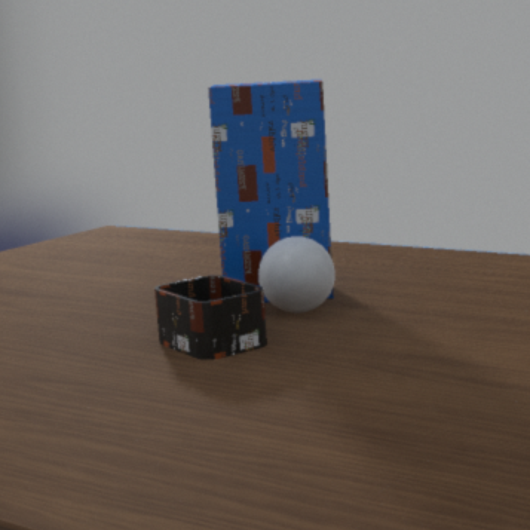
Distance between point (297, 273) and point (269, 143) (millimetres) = 128
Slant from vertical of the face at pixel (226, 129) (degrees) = 0
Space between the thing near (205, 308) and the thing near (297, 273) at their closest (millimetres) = 42
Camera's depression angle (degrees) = 12
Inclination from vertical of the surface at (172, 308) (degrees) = 0
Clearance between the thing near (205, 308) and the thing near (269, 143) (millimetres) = 79
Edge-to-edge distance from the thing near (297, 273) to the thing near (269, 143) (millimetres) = 6
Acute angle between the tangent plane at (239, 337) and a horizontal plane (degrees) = 90
